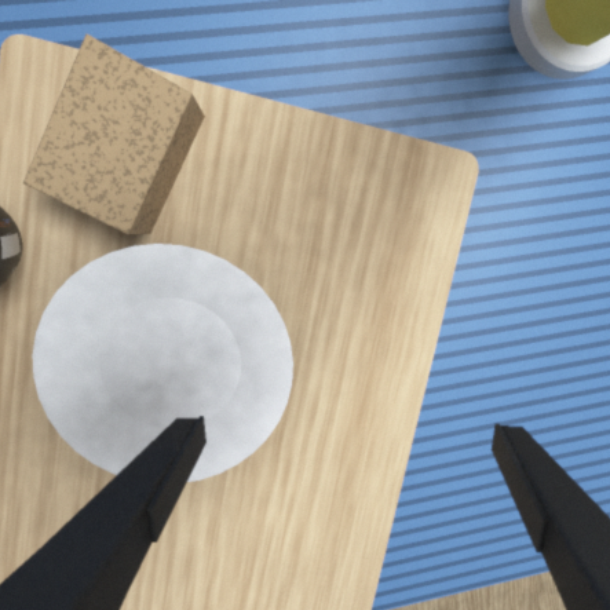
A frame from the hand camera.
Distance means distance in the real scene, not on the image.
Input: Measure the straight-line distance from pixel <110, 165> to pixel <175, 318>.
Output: 11 cm
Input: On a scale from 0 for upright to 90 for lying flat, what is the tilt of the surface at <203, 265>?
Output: 73 degrees
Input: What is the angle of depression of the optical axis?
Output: 81 degrees
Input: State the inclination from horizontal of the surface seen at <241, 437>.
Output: 17 degrees
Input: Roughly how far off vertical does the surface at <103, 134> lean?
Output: 90 degrees
